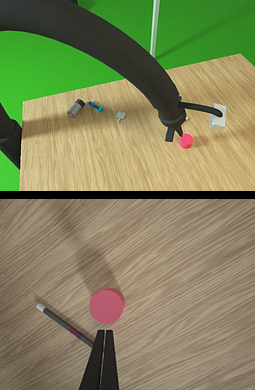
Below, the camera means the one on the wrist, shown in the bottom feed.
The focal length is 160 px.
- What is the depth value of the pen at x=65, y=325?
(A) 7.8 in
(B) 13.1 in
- (A) 7.8 in
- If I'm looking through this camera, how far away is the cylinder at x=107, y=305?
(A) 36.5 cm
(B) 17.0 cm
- (B) 17.0 cm
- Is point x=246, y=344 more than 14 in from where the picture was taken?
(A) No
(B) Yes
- (A) No
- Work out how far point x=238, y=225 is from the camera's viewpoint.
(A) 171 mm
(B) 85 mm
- (A) 171 mm
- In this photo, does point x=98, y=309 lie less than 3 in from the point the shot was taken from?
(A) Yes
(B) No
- (B) No
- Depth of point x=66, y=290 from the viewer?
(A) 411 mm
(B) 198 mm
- (B) 198 mm
